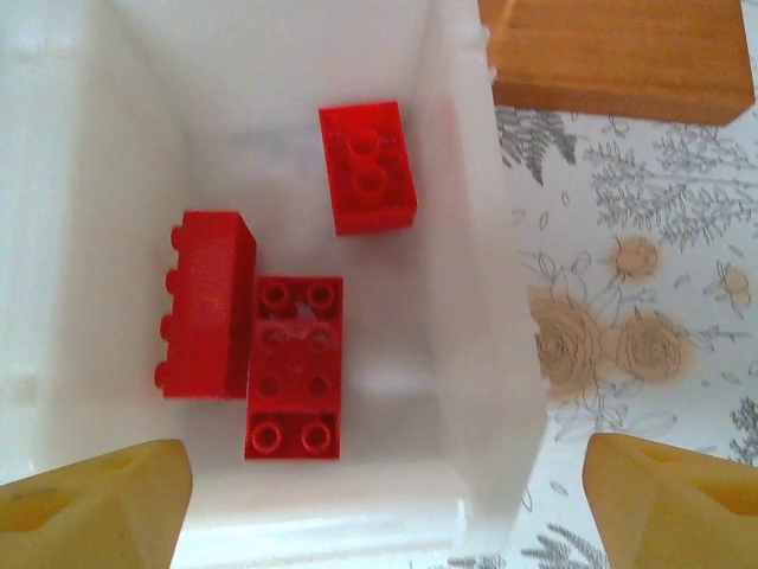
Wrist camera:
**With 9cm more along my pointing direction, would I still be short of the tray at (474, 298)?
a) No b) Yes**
a)

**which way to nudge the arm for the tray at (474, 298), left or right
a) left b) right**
b)

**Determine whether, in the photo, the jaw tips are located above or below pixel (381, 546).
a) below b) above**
b)

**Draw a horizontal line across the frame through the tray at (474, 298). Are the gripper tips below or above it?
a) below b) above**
a)

